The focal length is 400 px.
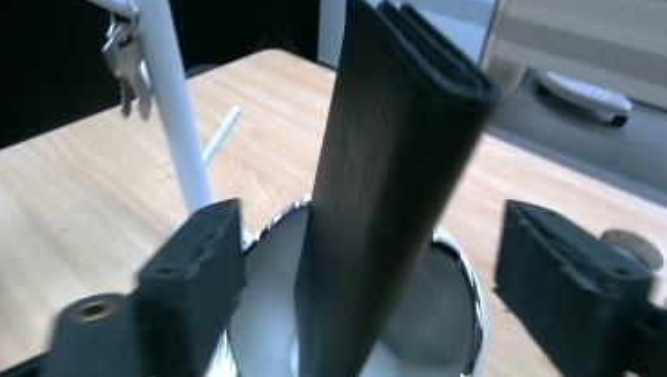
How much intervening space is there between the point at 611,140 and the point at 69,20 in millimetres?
1943

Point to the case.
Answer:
(388, 180)

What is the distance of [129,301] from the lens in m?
0.07

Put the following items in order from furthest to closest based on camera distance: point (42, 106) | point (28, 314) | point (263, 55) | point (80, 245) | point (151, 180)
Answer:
point (42, 106) → point (263, 55) → point (151, 180) → point (80, 245) → point (28, 314)

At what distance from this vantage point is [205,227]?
0.278 ft

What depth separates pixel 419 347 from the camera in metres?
0.22

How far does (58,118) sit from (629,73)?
5.876ft

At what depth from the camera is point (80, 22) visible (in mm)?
1233

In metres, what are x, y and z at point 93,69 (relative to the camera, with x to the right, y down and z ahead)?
(-0.803, -0.397, 1.327)

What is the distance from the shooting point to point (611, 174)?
1.36m

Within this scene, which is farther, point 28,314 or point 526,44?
point 526,44

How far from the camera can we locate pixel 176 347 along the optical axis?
0.227 ft

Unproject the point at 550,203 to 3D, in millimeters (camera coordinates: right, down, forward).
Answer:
(213, 15, 383)

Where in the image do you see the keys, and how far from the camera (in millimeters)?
(124, 58), 204 millimeters

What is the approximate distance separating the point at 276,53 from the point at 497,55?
99.6 cm

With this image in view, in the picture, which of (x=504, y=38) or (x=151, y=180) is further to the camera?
(x=504, y=38)

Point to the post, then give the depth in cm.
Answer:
[169, 109], 23.7 cm

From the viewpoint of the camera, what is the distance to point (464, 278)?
0.599 ft

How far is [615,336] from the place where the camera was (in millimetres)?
61

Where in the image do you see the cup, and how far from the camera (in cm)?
(459, 289), 18.5 cm
